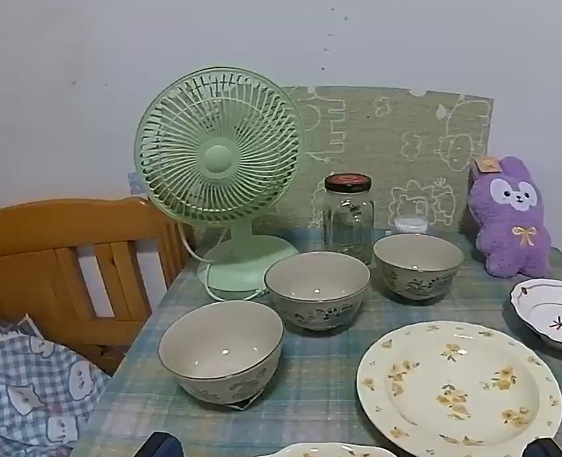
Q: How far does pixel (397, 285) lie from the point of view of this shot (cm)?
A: 50.6 centimetres
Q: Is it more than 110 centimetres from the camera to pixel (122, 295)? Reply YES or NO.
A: NO
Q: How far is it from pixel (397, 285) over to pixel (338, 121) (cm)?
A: 33.0 centimetres
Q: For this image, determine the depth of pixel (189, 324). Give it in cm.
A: 41.2 centimetres
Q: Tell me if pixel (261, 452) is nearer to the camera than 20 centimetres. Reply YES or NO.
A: NO
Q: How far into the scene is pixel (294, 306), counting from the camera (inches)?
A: 17.3 inches
